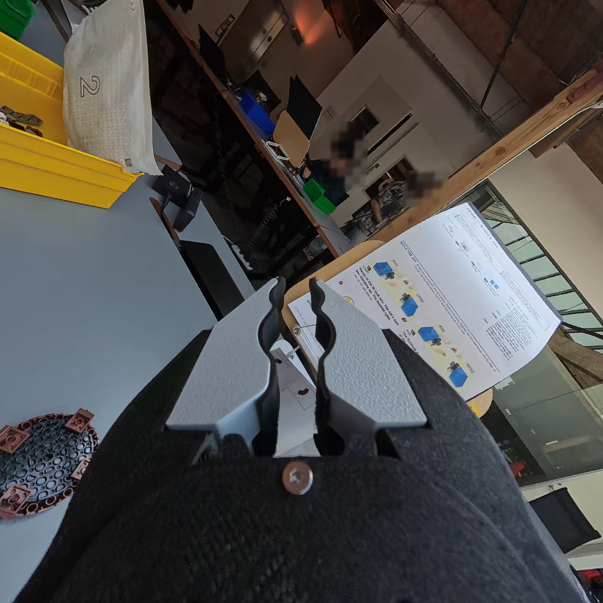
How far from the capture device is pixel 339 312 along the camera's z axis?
10.4 centimetres

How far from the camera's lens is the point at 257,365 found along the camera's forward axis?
0.080m

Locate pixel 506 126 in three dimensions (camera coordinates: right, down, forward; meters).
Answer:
(2.739, -2.348, 3.387)

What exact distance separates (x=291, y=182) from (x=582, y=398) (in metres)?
4.421

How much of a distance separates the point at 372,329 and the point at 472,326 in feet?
1.330

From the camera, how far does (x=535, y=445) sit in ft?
11.366

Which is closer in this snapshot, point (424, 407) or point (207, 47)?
point (424, 407)

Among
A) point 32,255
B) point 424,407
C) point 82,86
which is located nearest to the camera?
point 424,407

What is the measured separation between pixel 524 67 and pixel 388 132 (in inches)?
65.90

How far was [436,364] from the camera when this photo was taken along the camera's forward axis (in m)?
0.412

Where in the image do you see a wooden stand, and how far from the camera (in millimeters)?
(482, 403), 402 millimeters

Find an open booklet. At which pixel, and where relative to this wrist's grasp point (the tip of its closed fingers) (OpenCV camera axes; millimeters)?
(433, 301), offset (223, 14, 271)

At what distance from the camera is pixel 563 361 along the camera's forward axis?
3272 mm

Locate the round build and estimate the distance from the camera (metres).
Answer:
[39, 463], 0.221 metres

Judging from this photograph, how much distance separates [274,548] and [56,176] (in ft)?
1.684

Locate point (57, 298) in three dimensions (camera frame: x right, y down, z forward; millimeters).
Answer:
(-306, -4, 317)

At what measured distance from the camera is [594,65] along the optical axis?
6.098ft

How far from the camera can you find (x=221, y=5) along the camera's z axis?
3993 mm

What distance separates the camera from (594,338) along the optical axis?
3169mm

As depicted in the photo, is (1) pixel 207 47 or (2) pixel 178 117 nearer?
(1) pixel 207 47
